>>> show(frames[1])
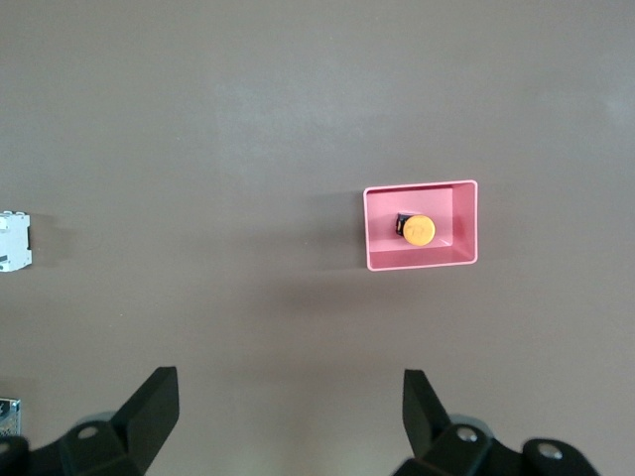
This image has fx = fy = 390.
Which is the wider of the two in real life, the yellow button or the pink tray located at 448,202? the pink tray
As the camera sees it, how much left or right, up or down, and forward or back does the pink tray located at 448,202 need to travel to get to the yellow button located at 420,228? left 61mm / down 39mm / back 75mm
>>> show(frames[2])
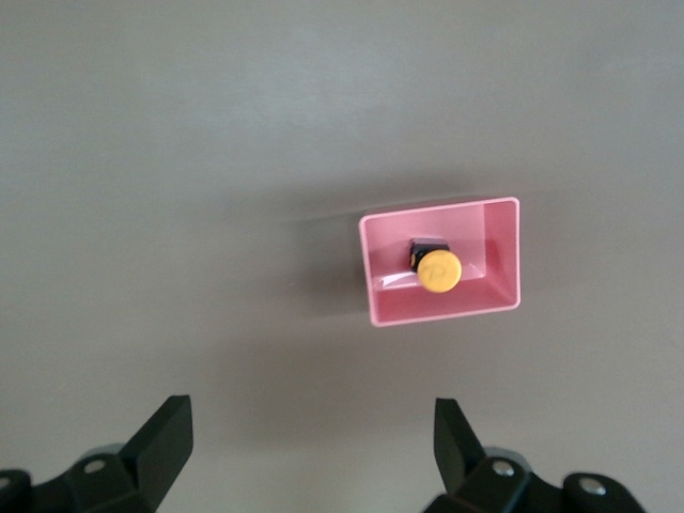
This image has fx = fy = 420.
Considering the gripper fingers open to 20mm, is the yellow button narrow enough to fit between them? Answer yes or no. no
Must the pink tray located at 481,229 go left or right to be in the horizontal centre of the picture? left
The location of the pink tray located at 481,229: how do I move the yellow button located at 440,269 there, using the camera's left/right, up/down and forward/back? right 61mm / up 41mm / forward 74mm
